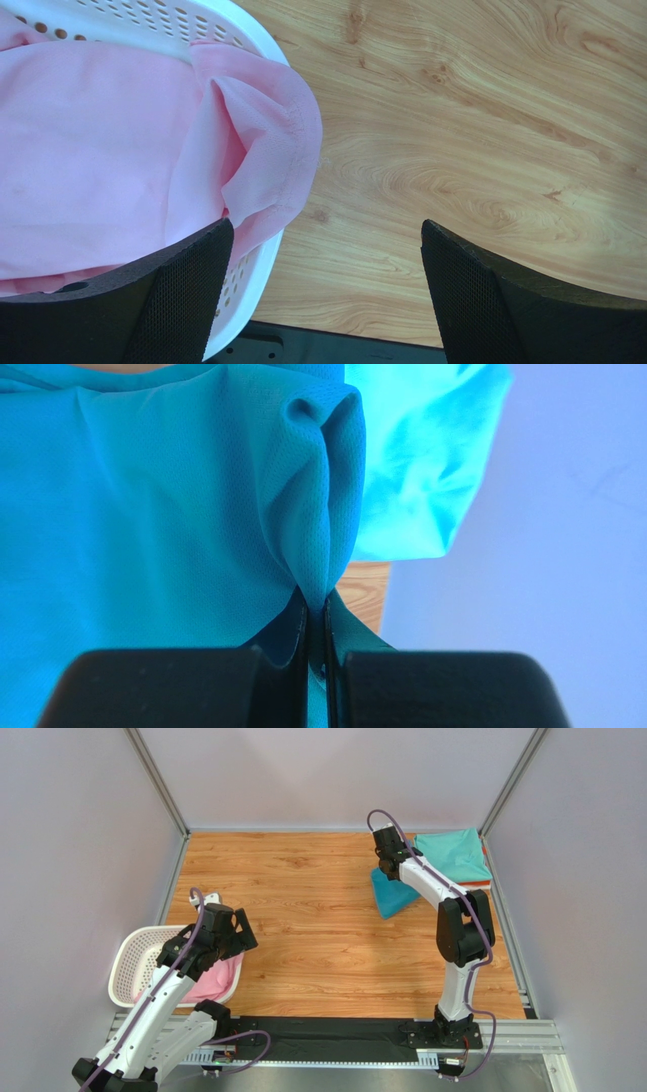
[INFO] end effector to the white basket @ (250, 265) axial: 1.7 centimeters
[INFO] range to the pink t-shirt @ (99, 151) from gripper tips: 18.3 centimeters
[INFO] required lateral move for the white basket @ (250, 265): left
